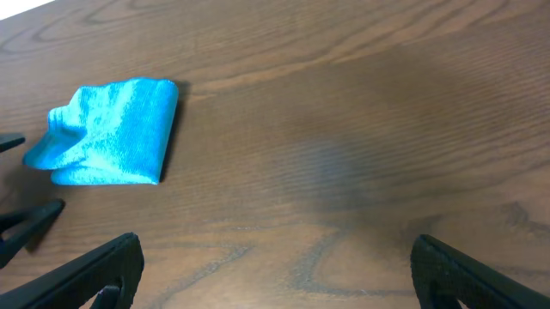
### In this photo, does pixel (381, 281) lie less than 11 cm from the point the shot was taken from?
Nope.

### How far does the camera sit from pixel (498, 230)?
Roughly 20.6 cm.

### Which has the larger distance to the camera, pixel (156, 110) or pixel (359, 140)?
Pixel (156, 110).

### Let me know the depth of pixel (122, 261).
Roughly 8.4 cm.

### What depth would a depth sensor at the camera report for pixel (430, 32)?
Roughly 29.3 cm.

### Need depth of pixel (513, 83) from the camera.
Roughly 24.8 cm.

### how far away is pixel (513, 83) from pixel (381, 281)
Roughly 21.2 cm.

